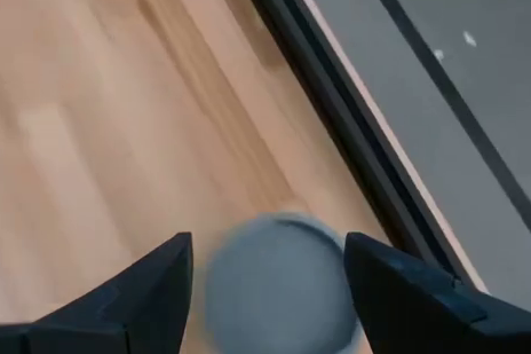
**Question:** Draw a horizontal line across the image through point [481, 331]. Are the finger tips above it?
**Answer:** Yes.

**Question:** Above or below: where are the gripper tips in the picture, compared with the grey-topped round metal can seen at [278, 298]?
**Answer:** In the picture, the gripper tips are above the grey-topped round metal can seen at [278, 298].

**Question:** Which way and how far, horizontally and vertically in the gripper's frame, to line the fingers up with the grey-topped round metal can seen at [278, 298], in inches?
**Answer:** It's 0.2 inches right and 1.6 inches down.

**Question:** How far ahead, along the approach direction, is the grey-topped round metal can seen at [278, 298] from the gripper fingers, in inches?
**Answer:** About 1.0 inches, forward only.

